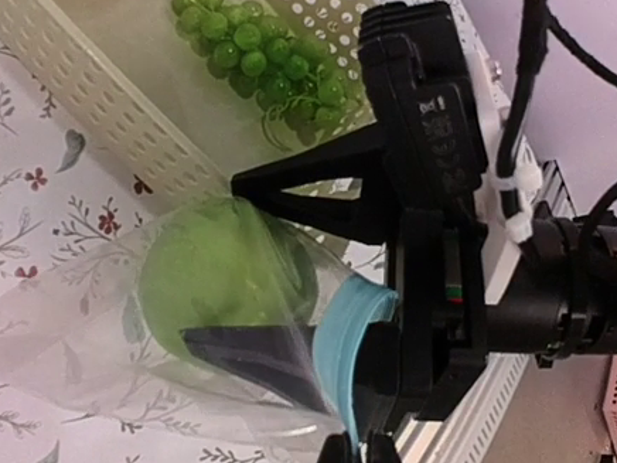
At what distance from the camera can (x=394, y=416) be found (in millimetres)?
143

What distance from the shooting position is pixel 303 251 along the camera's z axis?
0.668ft

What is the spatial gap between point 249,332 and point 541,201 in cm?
61.3

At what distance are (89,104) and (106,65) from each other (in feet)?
0.146

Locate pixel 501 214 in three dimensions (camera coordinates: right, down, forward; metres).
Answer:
(0.052, -0.004, 0.122)

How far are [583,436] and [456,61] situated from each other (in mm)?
787

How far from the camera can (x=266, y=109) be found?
13.47 inches

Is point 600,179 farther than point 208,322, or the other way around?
point 600,179

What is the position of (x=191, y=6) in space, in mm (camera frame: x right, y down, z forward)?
(-84, -154, 303)

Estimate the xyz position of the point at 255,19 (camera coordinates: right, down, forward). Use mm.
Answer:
(-39, -147, 313)

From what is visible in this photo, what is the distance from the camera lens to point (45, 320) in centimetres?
22.9

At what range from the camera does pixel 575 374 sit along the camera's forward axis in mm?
655

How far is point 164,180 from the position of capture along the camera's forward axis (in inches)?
10.28

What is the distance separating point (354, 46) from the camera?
357 mm

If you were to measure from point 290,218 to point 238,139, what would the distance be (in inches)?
5.00

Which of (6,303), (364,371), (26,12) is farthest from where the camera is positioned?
(6,303)

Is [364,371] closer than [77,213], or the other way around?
[364,371]

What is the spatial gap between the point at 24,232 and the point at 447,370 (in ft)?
0.732

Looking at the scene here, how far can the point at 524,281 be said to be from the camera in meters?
0.159

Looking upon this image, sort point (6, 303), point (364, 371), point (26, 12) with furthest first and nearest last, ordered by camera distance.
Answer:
1. point (6, 303)
2. point (26, 12)
3. point (364, 371)

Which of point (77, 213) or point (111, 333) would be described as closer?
point (111, 333)

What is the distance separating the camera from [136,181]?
28.2 cm

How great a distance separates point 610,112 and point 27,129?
748 mm
